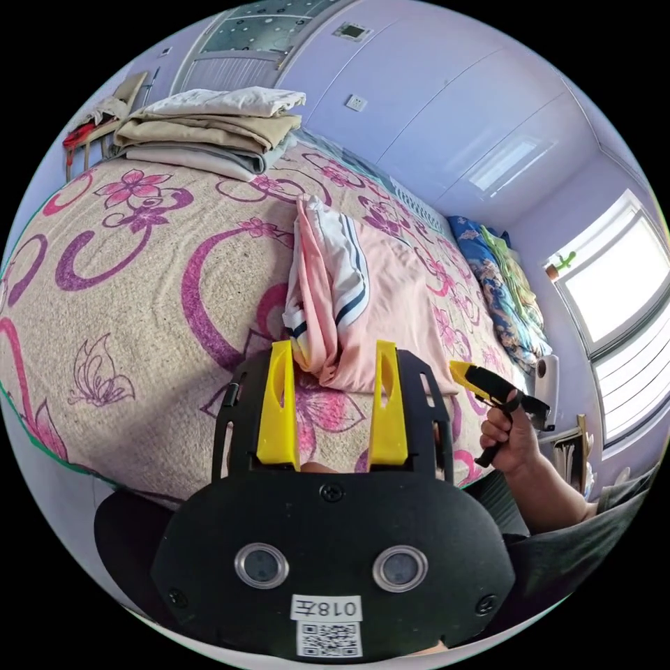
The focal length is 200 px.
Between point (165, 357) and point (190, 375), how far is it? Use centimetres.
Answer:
2.6 centimetres.
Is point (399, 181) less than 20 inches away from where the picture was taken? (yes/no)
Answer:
No.
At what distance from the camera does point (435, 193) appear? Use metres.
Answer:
1.204 metres.
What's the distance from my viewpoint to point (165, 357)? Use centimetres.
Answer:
12.2 centimetres.
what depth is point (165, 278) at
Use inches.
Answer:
5.6 inches.
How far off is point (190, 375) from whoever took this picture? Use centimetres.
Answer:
13.2 centimetres.
